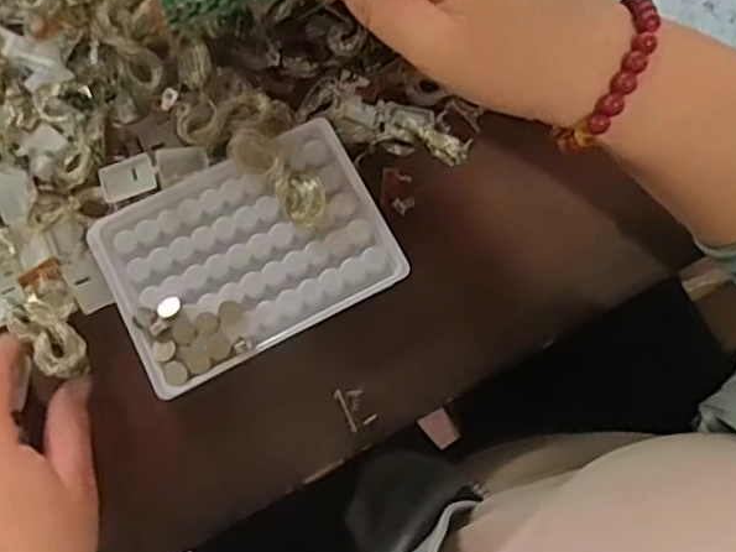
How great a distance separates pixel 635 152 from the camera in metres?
0.263

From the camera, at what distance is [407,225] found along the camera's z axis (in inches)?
14.76

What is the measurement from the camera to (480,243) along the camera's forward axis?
37.8 cm

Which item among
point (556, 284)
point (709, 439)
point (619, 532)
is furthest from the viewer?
point (556, 284)

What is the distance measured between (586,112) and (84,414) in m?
0.255

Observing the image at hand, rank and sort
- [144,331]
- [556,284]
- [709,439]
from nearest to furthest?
[709,439] → [144,331] → [556,284]

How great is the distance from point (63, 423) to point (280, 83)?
20.5cm

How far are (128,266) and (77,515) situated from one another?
0.382 ft

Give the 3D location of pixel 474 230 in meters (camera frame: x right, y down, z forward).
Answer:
(0.057, -0.024, 0.379)

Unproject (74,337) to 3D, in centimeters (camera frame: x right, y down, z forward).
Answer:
(-13.7, 2.9, 32.2)

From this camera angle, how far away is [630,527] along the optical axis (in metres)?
0.229

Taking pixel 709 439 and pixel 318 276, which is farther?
pixel 318 276

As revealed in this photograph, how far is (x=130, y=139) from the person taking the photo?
14.30 inches

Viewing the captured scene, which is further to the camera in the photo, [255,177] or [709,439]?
[255,177]

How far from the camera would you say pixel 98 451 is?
329mm

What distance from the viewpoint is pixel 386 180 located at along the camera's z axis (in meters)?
0.369

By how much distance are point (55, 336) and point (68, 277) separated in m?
0.036

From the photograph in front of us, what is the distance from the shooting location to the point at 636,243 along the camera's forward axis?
1.217 ft

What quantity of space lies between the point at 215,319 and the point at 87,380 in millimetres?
71

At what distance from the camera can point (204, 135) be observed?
0.350 meters

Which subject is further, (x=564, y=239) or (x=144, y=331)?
(x=564, y=239)

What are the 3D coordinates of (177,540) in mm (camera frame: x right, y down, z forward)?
(-90, 124, 329)

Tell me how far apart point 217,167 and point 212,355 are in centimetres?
9.6
